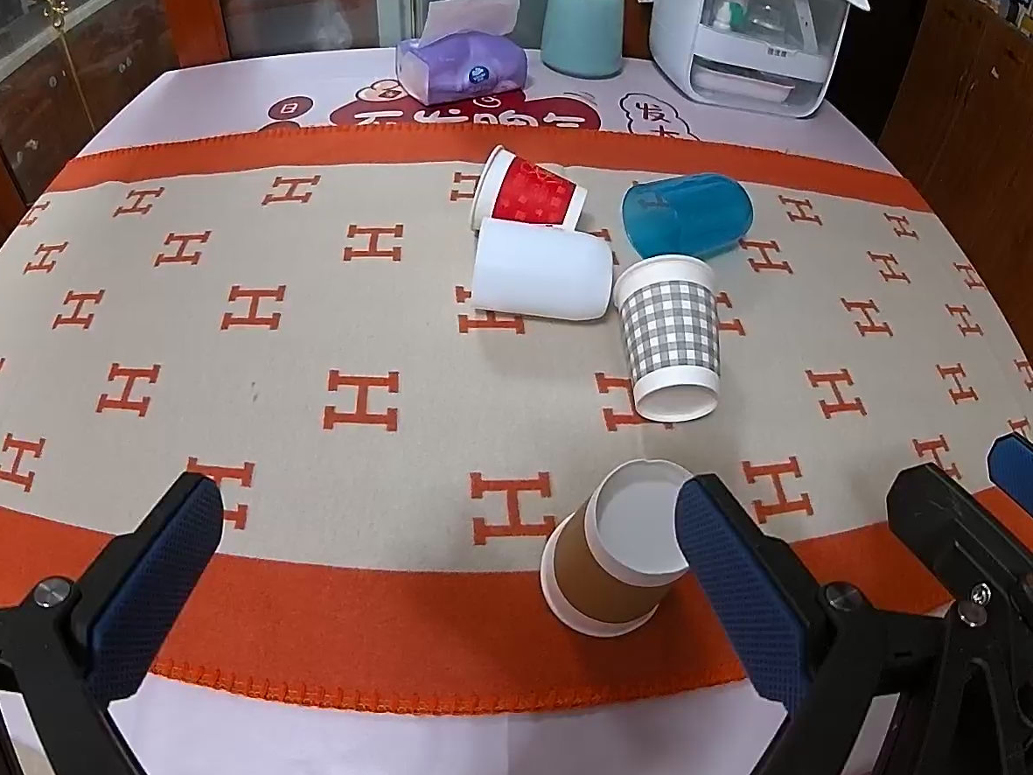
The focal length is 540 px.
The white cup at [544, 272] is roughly 6.1 cm across.
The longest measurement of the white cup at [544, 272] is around 9.2 cm.
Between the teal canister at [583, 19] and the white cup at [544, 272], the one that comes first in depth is the white cup.
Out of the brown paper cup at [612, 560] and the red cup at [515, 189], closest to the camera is the brown paper cup.
